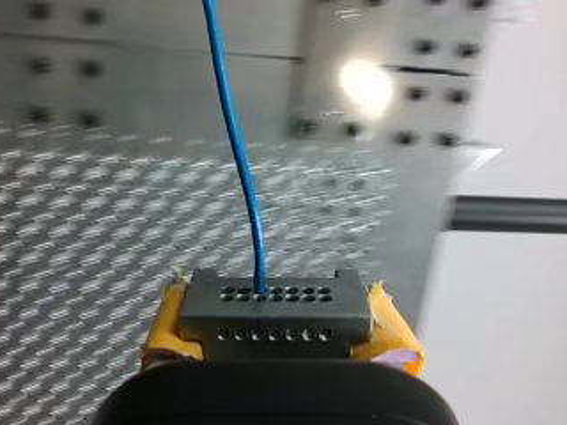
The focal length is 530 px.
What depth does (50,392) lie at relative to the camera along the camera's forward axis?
1.276 ft

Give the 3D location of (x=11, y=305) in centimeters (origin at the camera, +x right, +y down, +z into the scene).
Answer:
(-18.9, 6.5, 36.5)

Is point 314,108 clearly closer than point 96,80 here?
No

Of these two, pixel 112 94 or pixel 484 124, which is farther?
pixel 484 124

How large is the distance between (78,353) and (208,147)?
0.179 meters

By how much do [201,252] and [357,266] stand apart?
11.7 cm

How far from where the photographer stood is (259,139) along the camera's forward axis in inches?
14.14

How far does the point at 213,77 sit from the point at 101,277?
6.22 inches

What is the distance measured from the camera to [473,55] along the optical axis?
0.366 meters

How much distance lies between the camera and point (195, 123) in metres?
0.349

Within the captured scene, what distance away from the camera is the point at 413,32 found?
0.354 m

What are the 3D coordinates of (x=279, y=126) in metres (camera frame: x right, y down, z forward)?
(-0.003, -0.057, 0.358)

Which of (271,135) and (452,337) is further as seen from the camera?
(452,337)

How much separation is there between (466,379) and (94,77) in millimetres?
406

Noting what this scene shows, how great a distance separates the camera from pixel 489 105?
0.408 meters

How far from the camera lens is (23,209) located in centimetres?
34.8

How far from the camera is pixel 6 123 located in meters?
0.330

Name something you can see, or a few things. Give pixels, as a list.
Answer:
- connector [277, 314]
